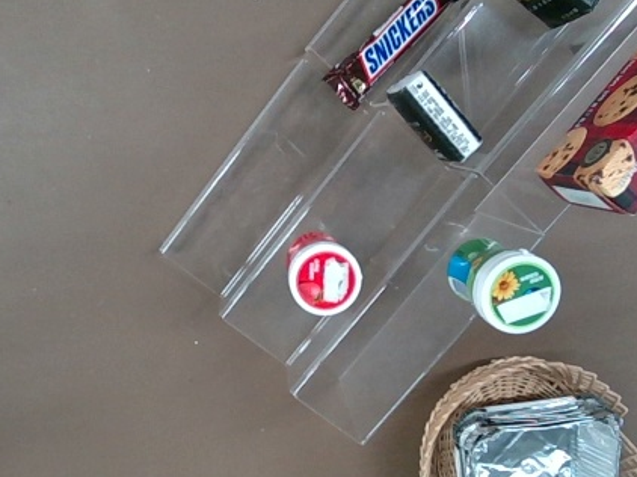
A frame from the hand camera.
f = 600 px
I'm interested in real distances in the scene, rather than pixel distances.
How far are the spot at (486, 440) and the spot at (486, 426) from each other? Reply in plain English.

The segment joining the spot at (486, 440) and the spot at (486, 426) has a length of 1.4 centimetres.

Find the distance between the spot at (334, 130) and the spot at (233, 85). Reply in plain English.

Measured in 3D, the distance from the spot at (334, 130) to the spot at (233, 85) is 10.3 centimetres.

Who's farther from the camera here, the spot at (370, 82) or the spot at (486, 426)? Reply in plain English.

Out of the spot at (370, 82) and the spot at (486, 426), the one further from the camera is the spot at (486, 426).

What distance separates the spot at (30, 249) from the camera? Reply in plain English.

The range from the camera to the spot at (30, 249) is 56.8 centimetres.

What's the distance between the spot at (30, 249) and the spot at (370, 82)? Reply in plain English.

The distance separating the spot at (30, 249) and the spot at (370, 82) is roughly 35.3 centimetres.

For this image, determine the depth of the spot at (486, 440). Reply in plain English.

In this image, the depth of the spot at (486, 440) is roughly 58.3 centimetres.

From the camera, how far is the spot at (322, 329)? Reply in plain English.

The spot at (322, 329) has a depth from the camera of 54.1 centimetres.

